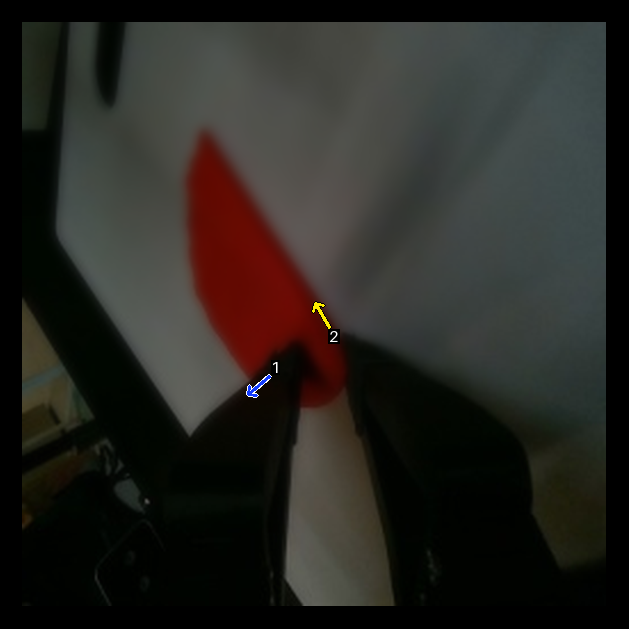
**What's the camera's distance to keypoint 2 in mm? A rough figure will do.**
136 mm

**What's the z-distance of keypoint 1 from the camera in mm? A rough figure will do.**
99 mm

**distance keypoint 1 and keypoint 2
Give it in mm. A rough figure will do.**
45 mm

